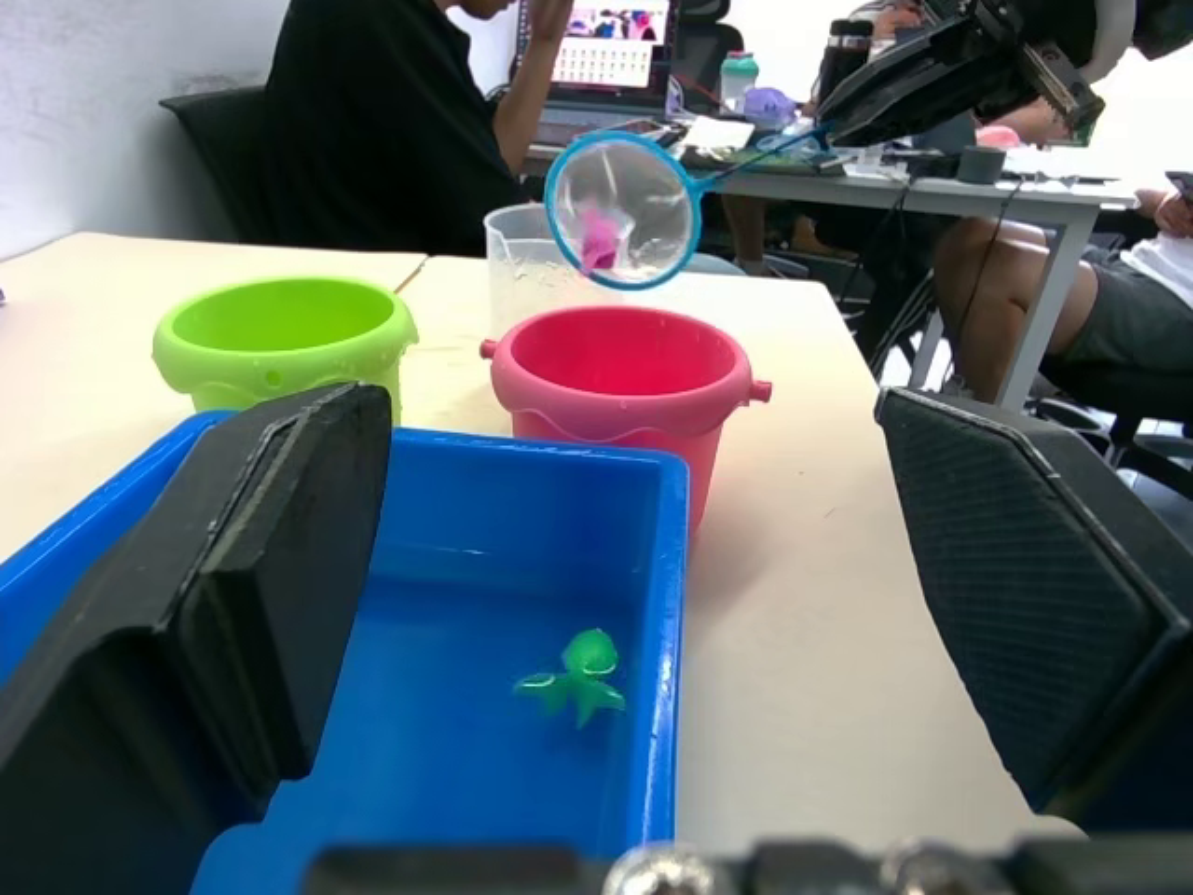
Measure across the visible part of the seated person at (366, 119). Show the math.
True span: about 36.2 cm
Edges: (260, 113), (535, 129)
Apparent span = sqrt((535 - 260)^2 + (129 - 113)^2) = 275 px
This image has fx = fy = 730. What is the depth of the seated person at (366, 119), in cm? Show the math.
Distance from the camera = focal length * true span / apparent span = 730 * 36.2 / 275 = 96.1 cm
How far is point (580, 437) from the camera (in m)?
0.282
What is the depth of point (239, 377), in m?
0.299
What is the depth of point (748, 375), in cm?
30.5
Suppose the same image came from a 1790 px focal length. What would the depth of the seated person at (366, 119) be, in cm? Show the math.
Distance from the camera = focal length * true span / apparent span = 1790 * 36.2 / 275 = 235.6 cm
